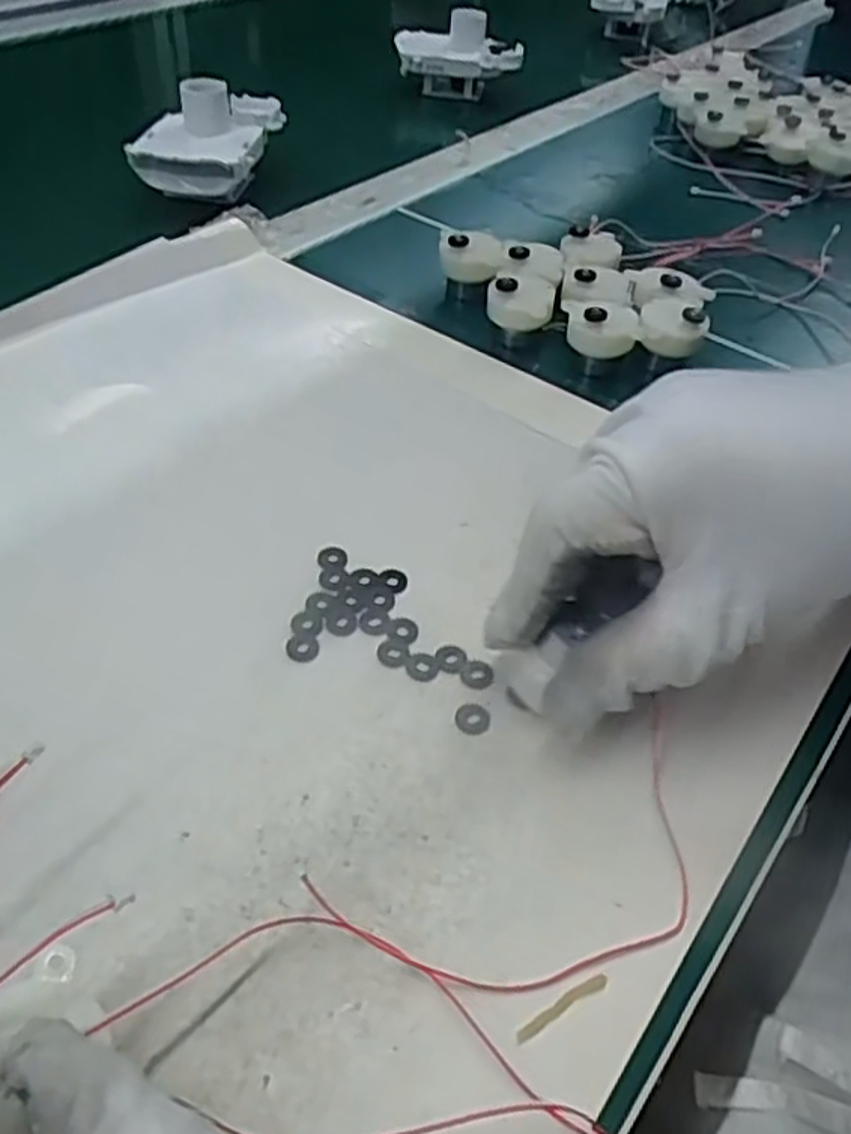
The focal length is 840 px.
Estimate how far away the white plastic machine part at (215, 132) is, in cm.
50.3
